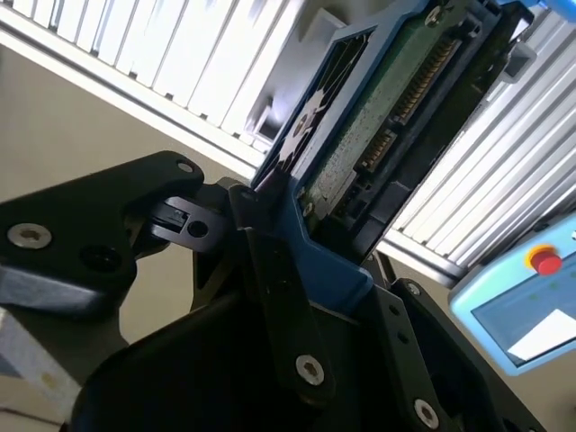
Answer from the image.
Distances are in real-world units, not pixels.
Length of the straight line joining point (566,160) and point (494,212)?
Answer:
9.3 centimeters
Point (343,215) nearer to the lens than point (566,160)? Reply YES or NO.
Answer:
YES
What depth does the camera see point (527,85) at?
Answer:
36.2 centimeters
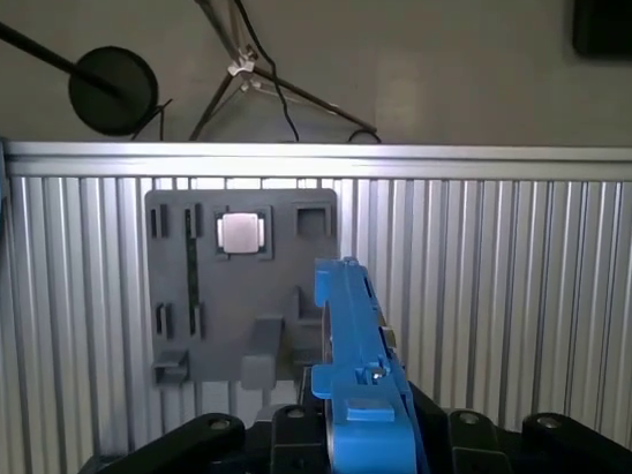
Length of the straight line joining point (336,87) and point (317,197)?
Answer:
86.4 centimeters
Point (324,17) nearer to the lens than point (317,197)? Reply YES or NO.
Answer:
NO
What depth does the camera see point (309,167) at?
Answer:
50.5 centimeters
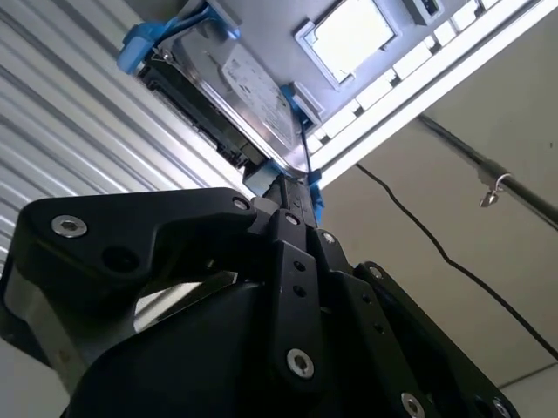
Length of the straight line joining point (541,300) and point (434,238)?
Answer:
69.8 centimeters
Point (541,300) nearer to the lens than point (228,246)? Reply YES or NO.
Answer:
NO
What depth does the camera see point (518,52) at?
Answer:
101.3 centimeters
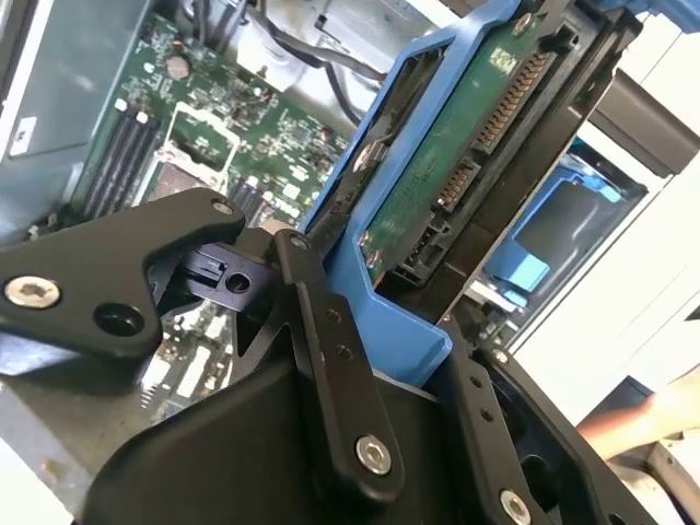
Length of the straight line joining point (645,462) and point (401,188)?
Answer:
121.8 centimeters
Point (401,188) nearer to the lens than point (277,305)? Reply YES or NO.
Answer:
NO
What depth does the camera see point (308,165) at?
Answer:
45.2 centimeters
